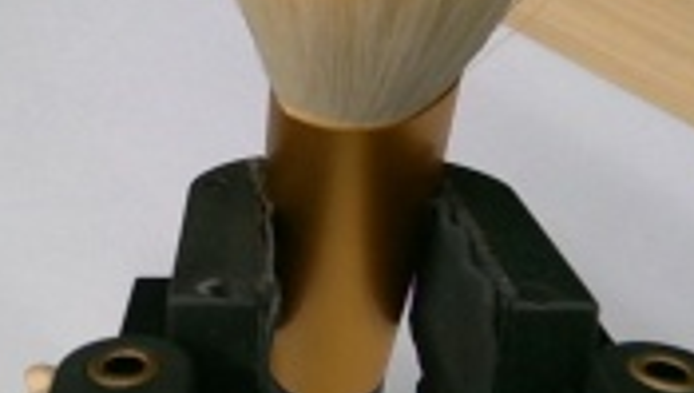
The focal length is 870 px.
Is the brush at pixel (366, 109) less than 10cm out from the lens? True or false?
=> True
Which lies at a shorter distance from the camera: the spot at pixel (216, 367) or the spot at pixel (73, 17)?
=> spot at pixel (216, 367)
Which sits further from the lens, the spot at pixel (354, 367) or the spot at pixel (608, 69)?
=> spot at pixel (608, 69)
